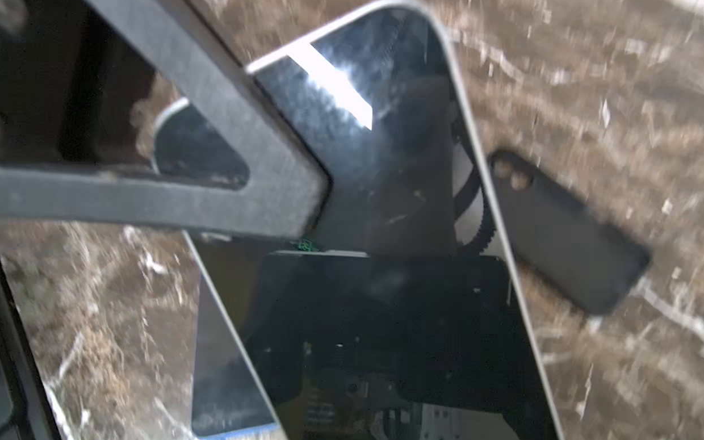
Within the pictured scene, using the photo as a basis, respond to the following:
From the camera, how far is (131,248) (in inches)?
13.80

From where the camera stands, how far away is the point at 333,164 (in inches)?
3.46

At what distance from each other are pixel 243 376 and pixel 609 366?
0.838ft

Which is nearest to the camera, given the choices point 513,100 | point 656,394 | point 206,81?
point 206,81

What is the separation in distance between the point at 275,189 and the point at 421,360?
0.055 m

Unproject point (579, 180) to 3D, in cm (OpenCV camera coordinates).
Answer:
(19.9, -3.1, 32.6)

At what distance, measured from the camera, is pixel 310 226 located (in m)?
0.084

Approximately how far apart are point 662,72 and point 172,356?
51.3 centimetres

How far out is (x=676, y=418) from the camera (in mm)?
224

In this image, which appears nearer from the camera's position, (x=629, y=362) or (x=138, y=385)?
(x=629, y=362)

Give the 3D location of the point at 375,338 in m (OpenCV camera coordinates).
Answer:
(0.006, 0.029, 0.097)

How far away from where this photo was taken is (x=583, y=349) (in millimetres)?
254

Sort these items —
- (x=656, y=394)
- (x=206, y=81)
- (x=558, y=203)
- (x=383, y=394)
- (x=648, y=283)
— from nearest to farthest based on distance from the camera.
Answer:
(x=206, y=81) → (x=383, y=394) → (x=656, y=394) → (x=648, y=283) → (x=558, y=203)

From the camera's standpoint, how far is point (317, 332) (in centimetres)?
9.8

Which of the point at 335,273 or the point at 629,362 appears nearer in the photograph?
the point at 335,273

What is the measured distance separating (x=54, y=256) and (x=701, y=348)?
524mm

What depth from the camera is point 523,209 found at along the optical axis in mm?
316

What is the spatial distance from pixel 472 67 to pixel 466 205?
37.5cm

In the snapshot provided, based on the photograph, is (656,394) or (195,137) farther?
(656,394)

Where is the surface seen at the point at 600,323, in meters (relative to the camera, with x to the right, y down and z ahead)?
(0.180, 0.070, 0.261)

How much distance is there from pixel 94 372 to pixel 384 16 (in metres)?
0.333

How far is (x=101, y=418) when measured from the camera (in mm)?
276

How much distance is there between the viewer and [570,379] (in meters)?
0.245
